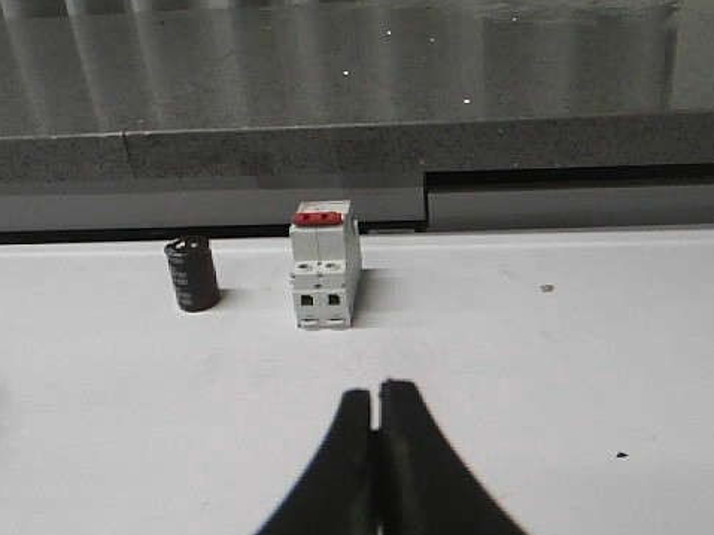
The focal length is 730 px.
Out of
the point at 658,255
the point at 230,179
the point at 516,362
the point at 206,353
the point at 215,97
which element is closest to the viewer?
the point at 516,362

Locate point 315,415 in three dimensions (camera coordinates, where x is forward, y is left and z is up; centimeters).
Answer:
(40.7, 2.3, -8.1)

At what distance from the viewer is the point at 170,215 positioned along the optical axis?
2.011 feet

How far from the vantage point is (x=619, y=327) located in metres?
0.45

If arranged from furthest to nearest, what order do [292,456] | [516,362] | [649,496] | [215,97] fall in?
[215,97]
[516,362]
[292,456]
[649,496]

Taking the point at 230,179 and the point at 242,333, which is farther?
the point at 230,179

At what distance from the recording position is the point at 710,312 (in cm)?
45.9

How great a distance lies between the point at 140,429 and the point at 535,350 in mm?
230

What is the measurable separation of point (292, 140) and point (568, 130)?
0.20m

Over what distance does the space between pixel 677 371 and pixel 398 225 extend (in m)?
0.25

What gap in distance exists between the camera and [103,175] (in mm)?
580

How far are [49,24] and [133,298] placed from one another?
27.83 inches

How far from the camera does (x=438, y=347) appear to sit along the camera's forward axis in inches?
17.73

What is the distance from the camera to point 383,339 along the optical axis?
0.46 m

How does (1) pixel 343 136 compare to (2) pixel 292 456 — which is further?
(1) pixel 343 136

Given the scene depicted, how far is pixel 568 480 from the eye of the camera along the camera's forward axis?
13.70 inches

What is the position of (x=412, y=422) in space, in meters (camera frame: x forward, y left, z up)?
(0.099, -0.007, -0.021)

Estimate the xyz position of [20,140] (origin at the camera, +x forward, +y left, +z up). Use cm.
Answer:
(57.6, 26.1, 9.8)

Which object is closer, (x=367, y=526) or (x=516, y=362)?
(x=367, y=526)

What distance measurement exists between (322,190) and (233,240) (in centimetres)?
8.8

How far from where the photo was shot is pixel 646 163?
52.8 centimetres

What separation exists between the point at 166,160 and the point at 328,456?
50.8 cm

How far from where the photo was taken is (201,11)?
1.08 metres
